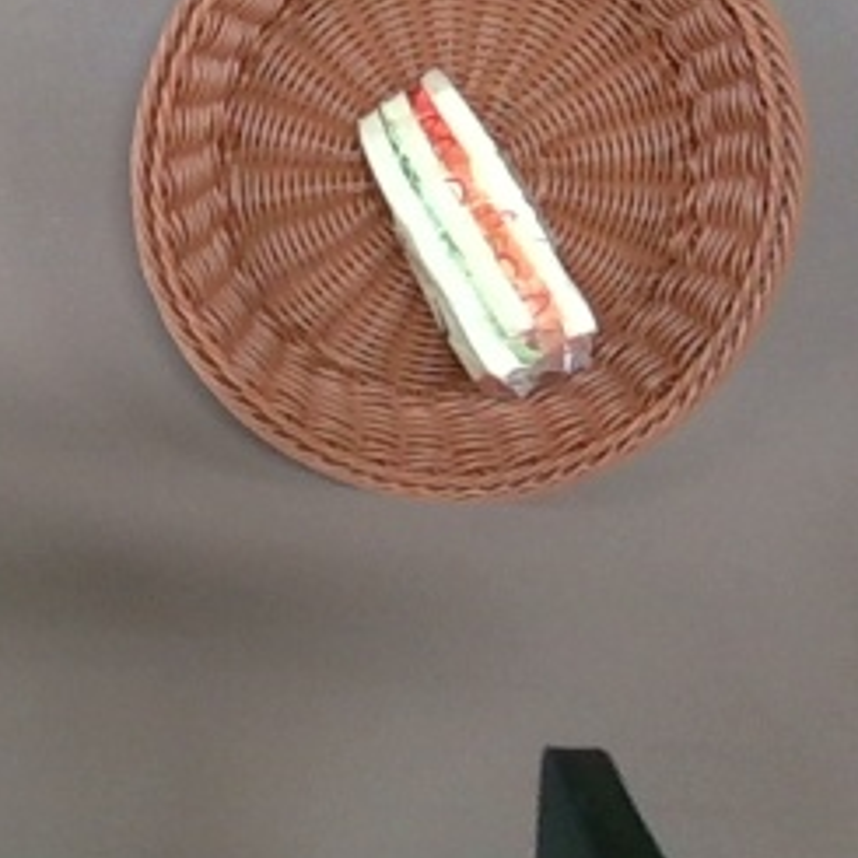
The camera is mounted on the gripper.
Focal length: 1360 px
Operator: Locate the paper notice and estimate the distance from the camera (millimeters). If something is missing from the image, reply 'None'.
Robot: None
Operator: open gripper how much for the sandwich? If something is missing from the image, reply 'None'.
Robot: Roughly 52mm
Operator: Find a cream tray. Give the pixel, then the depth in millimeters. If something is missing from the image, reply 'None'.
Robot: None
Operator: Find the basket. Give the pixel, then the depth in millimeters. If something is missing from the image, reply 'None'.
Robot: x=281, y=295, 652mm
